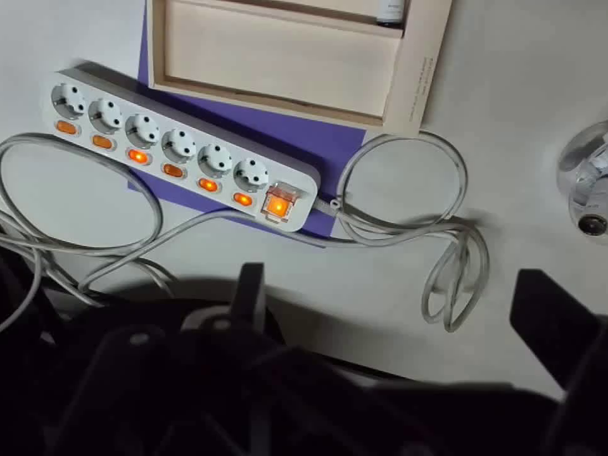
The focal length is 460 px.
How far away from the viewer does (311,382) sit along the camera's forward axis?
0.087 meters

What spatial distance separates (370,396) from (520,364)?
62.1 cm

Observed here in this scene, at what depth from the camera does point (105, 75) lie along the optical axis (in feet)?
1.694

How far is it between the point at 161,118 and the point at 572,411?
1.589 feet

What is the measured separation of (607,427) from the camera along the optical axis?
2.95 inches

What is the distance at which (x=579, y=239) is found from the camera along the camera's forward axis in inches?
20.89

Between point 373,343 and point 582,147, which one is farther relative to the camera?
point 373,343

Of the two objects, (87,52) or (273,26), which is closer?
(273,26)

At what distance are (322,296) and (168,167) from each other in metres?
0.253

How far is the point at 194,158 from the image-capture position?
50.9 cm

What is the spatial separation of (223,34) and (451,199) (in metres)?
0.305

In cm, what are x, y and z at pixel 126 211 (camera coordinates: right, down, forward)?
(-22.7, -2.1, 59.3)

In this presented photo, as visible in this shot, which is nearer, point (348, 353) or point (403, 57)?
point (403, 57)

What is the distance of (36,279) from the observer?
636mm

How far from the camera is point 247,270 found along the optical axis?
0.147 m

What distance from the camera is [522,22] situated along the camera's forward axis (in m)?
0.444

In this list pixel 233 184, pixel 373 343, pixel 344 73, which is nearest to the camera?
pixel 344 73

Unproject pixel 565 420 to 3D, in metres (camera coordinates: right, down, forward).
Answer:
(0.043, 0.031, 0.076)

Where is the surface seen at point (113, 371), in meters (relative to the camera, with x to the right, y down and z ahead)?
(-0.039, 0.030, 0.096)

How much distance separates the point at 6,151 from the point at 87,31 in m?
0.196

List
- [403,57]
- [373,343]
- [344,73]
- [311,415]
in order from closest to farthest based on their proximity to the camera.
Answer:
[311,415] < [403,57] < [344,73] < [373,343]

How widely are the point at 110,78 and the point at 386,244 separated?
0.364m

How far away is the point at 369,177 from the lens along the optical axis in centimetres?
52.9
